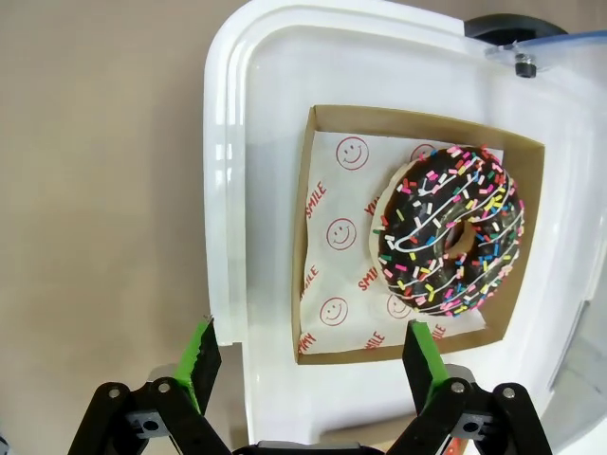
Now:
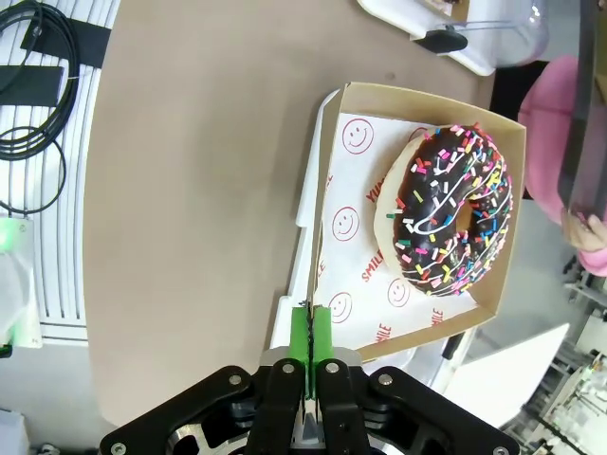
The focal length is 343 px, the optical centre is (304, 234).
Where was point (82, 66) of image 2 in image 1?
out of view
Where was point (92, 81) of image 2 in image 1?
out of view
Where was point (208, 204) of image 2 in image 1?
[59, 301]
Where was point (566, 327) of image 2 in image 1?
out of view
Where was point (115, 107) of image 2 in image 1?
out of view
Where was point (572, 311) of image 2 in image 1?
out of view
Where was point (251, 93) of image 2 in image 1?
[78, 77]
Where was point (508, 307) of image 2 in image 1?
out of view
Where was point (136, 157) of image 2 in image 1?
out of view
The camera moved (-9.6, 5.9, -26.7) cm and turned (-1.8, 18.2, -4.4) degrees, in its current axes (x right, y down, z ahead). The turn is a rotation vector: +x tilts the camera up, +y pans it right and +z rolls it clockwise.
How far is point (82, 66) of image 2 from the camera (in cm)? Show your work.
In image 1: out of view, so can't triangulate
Estimated depth ≈ 37.1 cm
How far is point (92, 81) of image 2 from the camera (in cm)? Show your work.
In image 1: out of view, so can't triangulate
Estimated depth ≈ 38.9 cm
